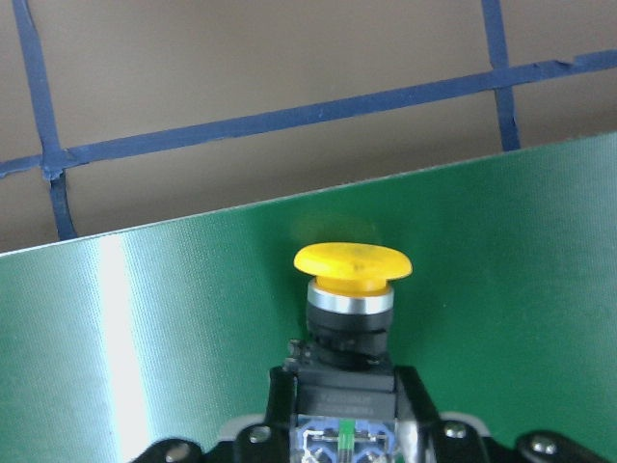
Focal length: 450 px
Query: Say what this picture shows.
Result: It shows a close view of a yellow push button with a black body against a green surface, with blue tape lines on a brownish-grey surface beyond and parts of a black gripper at the bottom.
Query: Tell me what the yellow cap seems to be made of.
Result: It seems to be made of plastic.
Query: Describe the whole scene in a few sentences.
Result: A yellow mushroom-shaped button with a silver collar and a black base sits in front of a shiny green surface, with black gripper parts at the bottom edge. Behind the green surface is a plain brownish-grey area marked with crossing strips of blue tape. A bright streak of reflected light runs down the left side of the green surface.
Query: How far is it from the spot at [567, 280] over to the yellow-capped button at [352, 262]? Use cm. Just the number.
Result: 9.3
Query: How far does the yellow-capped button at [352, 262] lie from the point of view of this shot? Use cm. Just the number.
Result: 15.3
